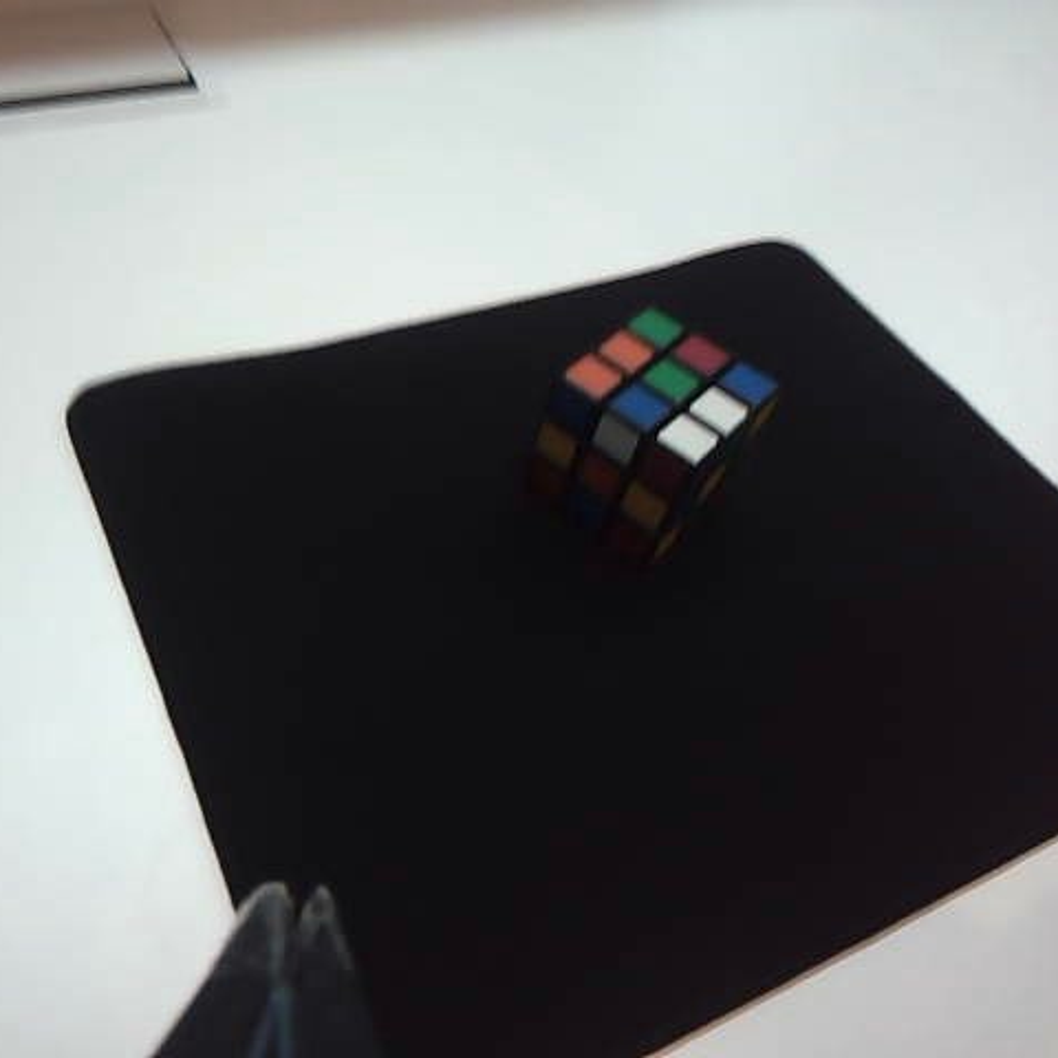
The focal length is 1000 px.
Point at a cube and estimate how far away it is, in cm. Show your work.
Pixel: (653, 413)
Endpoints: (571, 522), (709, 338)
Span in pixels = √((709 − 571)² + (522 − 338)²) = 230 px
Real span ≈ 8.0 cm
Depth = focal length × real span / span in pixels = 1000 × 8.0 / 230 = 34.8 cm
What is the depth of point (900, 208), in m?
0.538
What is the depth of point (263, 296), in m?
0.437
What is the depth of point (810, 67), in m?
0.627
